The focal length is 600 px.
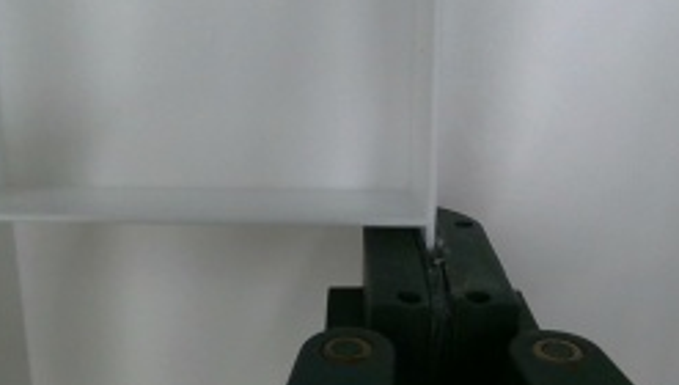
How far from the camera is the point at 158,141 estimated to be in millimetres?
178

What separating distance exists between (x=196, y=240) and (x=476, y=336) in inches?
4.48

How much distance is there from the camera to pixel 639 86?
167mm

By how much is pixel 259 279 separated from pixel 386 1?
87 millimetres

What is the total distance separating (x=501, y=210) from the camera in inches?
6.79

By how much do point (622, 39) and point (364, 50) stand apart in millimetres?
72

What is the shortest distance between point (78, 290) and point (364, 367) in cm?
14.0

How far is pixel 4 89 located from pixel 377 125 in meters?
0.110

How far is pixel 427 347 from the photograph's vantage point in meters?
0.083

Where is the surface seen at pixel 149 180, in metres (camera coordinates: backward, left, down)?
(-0.179, 0.056, -0.003)

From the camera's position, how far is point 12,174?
0.182 meters

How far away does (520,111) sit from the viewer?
169 millimetres

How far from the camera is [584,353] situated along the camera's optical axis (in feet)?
0.240

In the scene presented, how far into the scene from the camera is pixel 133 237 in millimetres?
180

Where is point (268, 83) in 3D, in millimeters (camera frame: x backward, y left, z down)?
(-173, 20, -31)

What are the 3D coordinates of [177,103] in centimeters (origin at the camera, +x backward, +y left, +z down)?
(-17.6, 4.6, -2.5)

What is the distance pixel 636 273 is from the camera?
172 millimetres

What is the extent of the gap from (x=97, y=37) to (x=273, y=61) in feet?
0.167
